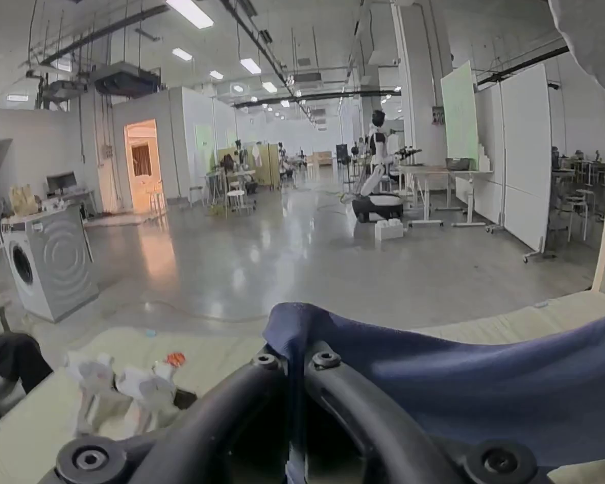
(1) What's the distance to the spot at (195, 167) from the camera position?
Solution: It's 625 cm away.
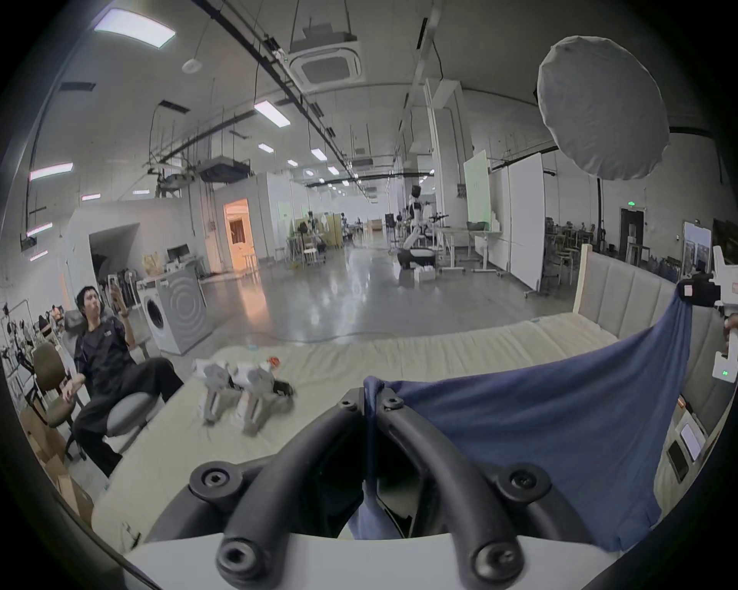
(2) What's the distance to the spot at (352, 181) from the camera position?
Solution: It's 621 cm away.
